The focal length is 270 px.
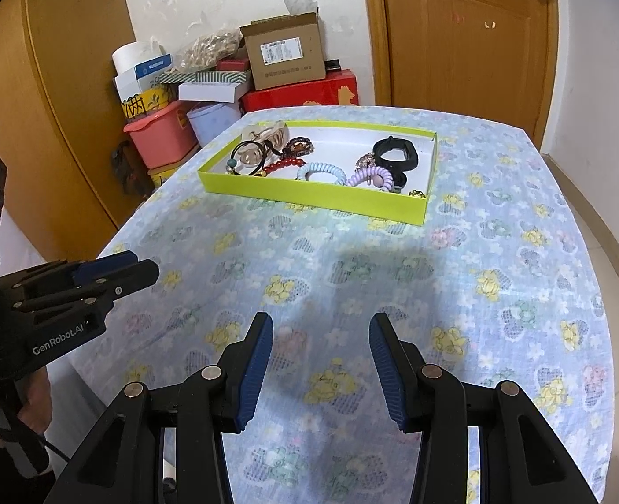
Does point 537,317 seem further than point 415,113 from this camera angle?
No

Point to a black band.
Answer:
(396, 150)

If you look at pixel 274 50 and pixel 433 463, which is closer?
pixel 433 463

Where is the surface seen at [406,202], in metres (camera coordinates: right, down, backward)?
(0.084, -0.043, -0.224)

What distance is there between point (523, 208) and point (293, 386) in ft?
0.948

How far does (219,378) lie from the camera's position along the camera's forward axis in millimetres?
74

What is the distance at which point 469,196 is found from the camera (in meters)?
0.254

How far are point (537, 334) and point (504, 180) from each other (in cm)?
20.6

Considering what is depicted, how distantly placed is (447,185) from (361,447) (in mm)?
269

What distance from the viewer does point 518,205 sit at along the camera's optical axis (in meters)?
0.232

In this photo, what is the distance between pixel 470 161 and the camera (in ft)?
0.983

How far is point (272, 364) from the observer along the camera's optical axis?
174mm

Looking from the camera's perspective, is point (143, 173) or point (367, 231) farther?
point (143, 173)

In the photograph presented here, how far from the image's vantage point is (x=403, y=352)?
8.5 cm

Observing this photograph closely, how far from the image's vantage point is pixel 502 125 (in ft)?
1.213

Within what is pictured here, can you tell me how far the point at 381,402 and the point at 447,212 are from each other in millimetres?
189

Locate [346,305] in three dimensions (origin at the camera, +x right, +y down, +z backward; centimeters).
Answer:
(2.7, 4.0, -19.6)

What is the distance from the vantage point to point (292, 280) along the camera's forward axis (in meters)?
0.220

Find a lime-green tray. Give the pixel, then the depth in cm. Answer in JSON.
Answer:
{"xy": [312, 194], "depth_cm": 26.5}
